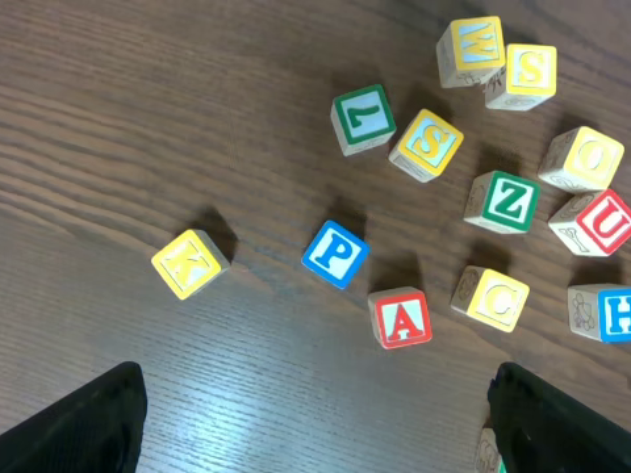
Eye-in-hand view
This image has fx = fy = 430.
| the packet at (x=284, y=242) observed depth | not in frame |
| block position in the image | (x=401, y=317) |
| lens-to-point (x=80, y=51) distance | 10.8 inches |
